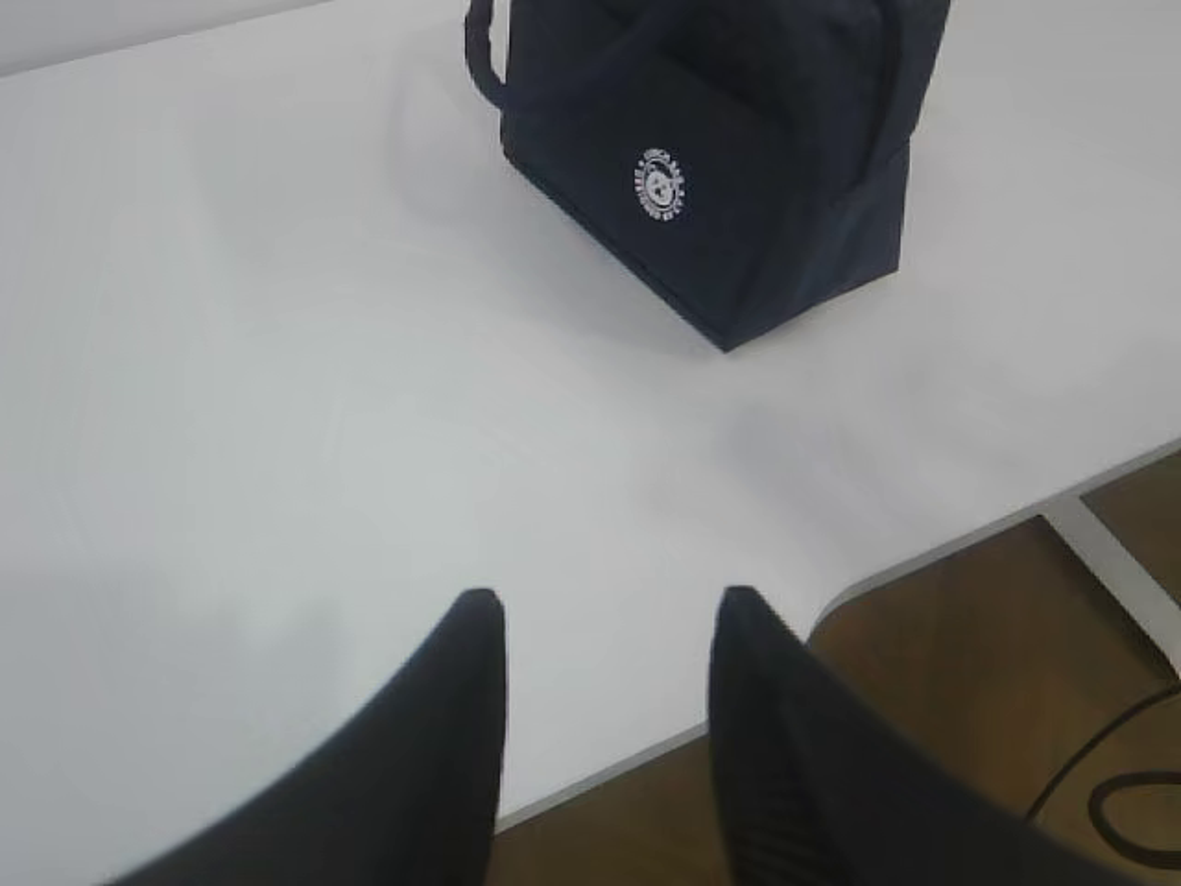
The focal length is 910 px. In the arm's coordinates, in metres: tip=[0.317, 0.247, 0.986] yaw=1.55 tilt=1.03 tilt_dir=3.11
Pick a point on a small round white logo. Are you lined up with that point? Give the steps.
Small round white logo: pixel (659, 185)
Where the gripper would land if it went straight down: below the picture
Error right in the picture ≈ 0.031 m
Error up in the picture ≈ 0.311 m
Picture right, in the arm's axes = (cos(yaw), sin(yaw)) = (cos(1.55), sin(1.55)) = (0.021, 1.000)
Picture up, in the arm's axes = (-sin(yaw), cos(yaw)) = (-1.000, 0.021)
Move = error right × picture right + error up × picture up = 0.031 × (0.021, 1.000) + 0.311 × (-1.000, 0.021) = (-0.310, 0.038) m
Goal = tip + move = (0.317, 0.247) + (-0.310, 0.038) = (0.007, 0.285) m
Length of the move = √((-0.310)² + 0.038²) = 0.312 m
Lined up (within 0.02 m)? 0.312 ≥ 0.02, so no
